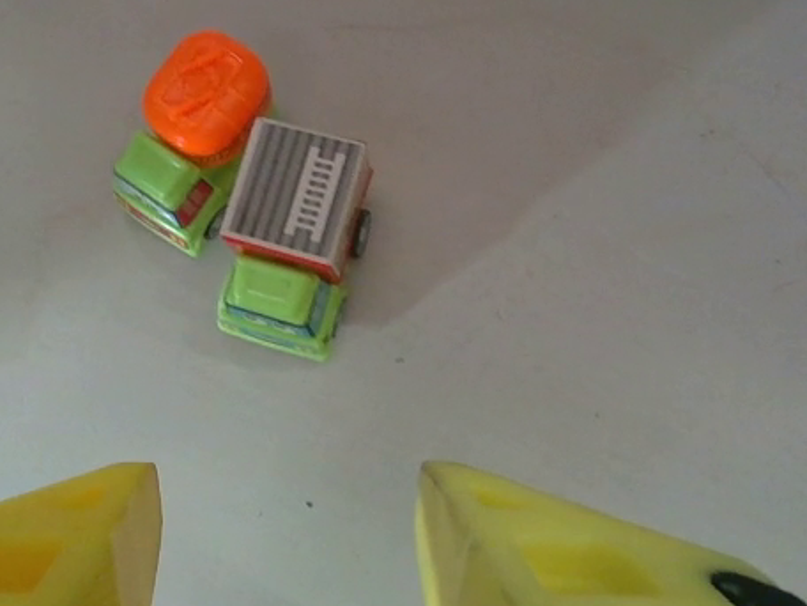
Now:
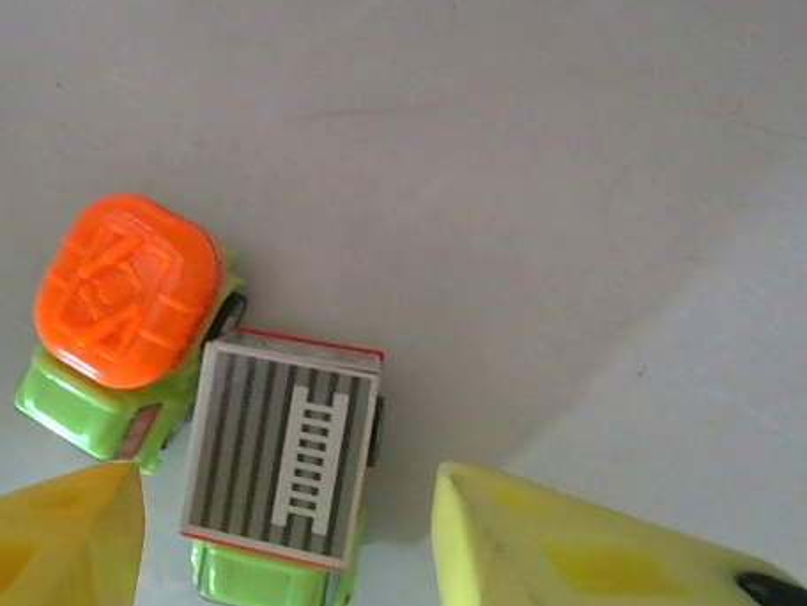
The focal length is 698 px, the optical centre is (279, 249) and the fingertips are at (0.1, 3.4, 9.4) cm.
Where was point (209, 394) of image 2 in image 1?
[254, 148]
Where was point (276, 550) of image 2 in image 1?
[284, 250]
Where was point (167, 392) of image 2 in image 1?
[218, 182]
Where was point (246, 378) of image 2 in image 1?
[280, 139]
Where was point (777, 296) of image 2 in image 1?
[656, 170]
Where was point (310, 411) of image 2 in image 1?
[319, 163]
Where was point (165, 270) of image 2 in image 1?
[235, 73]
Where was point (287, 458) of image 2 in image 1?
[300, 191]
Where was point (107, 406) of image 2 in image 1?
[180, 165]
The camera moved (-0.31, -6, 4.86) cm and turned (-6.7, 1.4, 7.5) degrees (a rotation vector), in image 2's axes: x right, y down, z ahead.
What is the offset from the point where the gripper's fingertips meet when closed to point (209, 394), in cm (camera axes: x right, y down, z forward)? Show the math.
Match in image 1: (254, 148)
Lens distortion: small
With the camera's turn undone = (254, 148) rotated by (6.7, -1.4, -7.5) degrees = (217, 68)
Shift in y = 68 - 394 = -326 px
Pixels from centre = 68 - 249 = -181 px
Depth = (focal length × move down - pixels from centre × move ahead) / shift = (698 × (-6) - (-181) × 4.86) / (-326) = (-4188 - (-879.66)) / (-326) = -3308.34 / (-326) = 10.1 cm
Right of the camera = (x - centre x) × depth / focal length = (209 - 279) × 10.1 / 698 = -1.0 cm
Down from the camera = (y - centre y) × depth / focal length = (394 - 249) × 10.1 / 698 = 2.1 cm
From the fingertips = (right, down, depth) - fingertips = (-1.0, 2.1, 10.1) - (0.1, 3.4, 9.4) = (-1.1, -1.3, 0.7) cm
Would closing now pinch that exact spot? maybe
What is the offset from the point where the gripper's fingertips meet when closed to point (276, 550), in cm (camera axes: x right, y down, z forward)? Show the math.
Match in image 1: (284, 250)
Lens distortion: small
With the camera's turn undone = (284, 250) rotated by (6.7, -1.4, -7.5) degrees = (262, 169)
Shift in y = 169 - 550 = -381 px
Pixels from centre = 169 - 249 = -80 px
Depth = (focal length × move down - pixels from centre × move ahead) / shift = (698 × (-6) - (-80) × 4.86) / (-381) = (-4188 - (-388.8)) / (-381) = -3799.2 / (-381) = 10.0 cm
Right of the camera = (x - centre x) × depth / focal length = (276 - 279) × 10.0 / 698 = 0.0 cm
Down from the camera = (y - centre y) × depth / focal length = (550 - 249) × 10.0 / 698 = 4.3 cm
From the fingertips = (right, down, depth) - fingertips = (0.0, 4.3, 10.0) - (0.1, 3.4, 9.4) = (-0.1, 0.9, 0.6) cm
Would closing now pinch that exact spot? maybe
